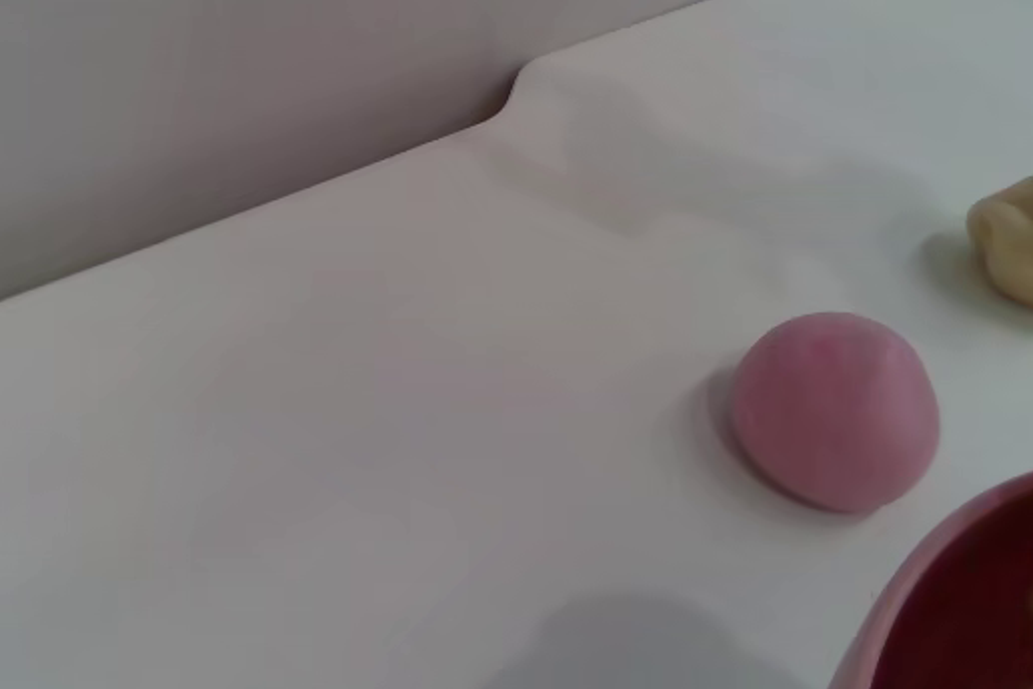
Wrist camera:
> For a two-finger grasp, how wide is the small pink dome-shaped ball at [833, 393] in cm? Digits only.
6.2
